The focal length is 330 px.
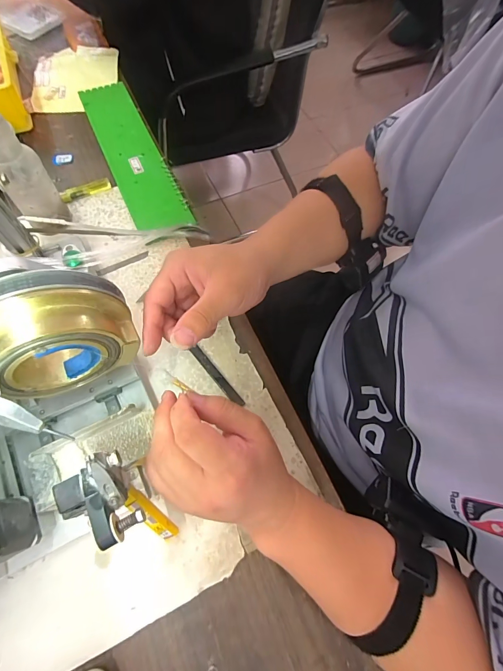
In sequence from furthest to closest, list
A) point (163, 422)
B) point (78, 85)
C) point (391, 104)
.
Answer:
point (391, 104) > point (78, 85) > point (163, 422)

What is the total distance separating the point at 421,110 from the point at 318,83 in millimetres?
1696

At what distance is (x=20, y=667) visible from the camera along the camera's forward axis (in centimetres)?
26.3

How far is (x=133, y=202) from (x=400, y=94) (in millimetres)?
1908

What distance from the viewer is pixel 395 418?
327 mm

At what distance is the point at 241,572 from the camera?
31.2cm

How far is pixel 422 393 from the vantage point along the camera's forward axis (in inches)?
12.12

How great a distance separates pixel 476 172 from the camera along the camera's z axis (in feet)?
0.858

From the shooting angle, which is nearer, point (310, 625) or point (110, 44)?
point (310, 625)

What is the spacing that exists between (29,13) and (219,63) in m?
0.387

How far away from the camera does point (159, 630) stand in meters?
0.286

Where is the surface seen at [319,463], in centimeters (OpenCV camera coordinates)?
(7.2, 14.0, 36.1)

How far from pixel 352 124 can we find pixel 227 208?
0.921m

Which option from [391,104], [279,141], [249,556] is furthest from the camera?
[391,104]

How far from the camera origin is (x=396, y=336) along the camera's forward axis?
0.351 m

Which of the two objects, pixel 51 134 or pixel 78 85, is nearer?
pixel 51 134

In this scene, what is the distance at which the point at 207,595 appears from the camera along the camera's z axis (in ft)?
0.989

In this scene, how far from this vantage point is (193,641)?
0.959 ft

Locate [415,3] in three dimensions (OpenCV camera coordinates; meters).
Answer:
(0.667, -1.366, 1.438)

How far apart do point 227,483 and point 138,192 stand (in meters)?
0.444

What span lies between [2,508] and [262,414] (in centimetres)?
25.0

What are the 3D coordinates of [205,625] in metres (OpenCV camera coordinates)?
(-0.044, 0.270, 0.296)

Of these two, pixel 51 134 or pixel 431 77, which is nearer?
pixel 51 134
